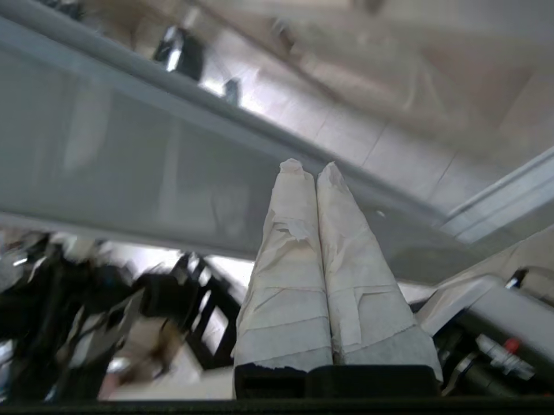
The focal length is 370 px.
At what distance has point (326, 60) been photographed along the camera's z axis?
4.151 feet

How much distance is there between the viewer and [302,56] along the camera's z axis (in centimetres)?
136.4

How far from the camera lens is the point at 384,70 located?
1.048 meters

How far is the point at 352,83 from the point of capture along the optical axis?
117.4 cm

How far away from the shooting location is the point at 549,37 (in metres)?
0.336

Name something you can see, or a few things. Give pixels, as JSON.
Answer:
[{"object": "door", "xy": [84, 156]}]
